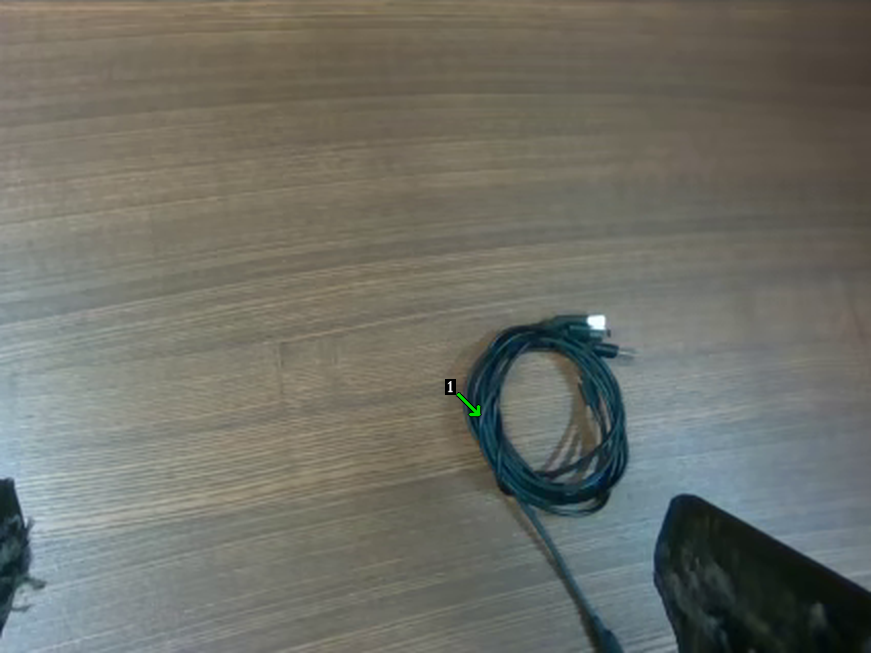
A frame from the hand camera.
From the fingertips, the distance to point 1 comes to 36.1 centimetres.
